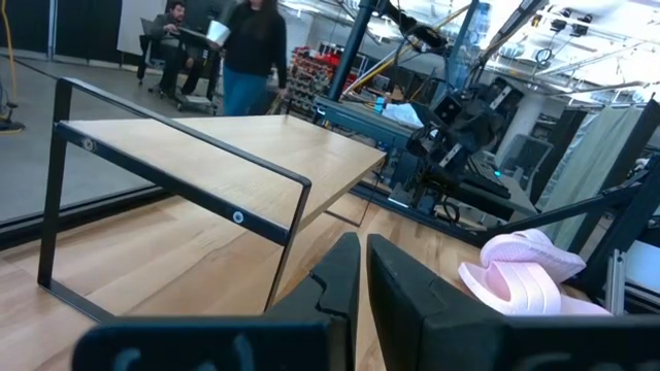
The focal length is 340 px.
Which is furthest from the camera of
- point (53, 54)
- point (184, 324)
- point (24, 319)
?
point (53, 54)

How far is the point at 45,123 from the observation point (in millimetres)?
2395

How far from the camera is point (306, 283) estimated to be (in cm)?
6.9

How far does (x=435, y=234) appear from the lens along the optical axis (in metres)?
0.678

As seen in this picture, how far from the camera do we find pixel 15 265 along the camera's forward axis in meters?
0.296

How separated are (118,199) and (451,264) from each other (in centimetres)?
50.9

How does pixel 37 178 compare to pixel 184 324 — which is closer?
pixel 184 324

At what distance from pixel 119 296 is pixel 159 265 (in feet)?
0.185

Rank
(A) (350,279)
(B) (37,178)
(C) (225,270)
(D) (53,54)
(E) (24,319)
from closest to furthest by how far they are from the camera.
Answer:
(A) (350,279), (E) (24,319), (C) (225,270), (B) (37,178), (D) (53,54)

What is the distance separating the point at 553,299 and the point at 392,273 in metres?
0.513

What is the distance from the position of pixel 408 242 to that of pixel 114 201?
45.5 centimetres

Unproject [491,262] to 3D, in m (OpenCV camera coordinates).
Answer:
(0.256, 0.117, 0.537)

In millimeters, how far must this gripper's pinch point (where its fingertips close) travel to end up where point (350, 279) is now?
40

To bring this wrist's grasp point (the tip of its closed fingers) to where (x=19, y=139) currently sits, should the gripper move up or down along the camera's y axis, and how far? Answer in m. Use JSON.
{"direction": "up", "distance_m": 0.332}

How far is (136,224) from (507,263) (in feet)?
1.756

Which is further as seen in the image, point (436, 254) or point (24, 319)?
point (436, 254)

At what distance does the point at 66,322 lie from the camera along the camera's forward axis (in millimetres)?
260

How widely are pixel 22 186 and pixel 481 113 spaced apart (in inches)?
83.13

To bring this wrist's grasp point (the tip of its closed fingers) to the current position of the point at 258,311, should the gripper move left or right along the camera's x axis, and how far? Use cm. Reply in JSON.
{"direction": "left", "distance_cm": 8.4}

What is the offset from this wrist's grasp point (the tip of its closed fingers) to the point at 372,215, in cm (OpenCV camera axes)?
(7.0, 3.3, 56.1)

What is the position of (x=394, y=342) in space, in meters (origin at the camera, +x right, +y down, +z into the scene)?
(0.013, 0.033, 0.072)

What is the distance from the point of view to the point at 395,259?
8.2 cm

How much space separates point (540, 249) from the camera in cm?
49.8

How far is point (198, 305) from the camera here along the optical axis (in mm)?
315

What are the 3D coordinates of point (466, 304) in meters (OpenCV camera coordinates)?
(0.024, 0.021, 0.060)

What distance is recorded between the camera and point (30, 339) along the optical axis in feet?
0.785

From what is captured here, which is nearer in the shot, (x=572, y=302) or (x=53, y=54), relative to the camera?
(x=572, y=302)
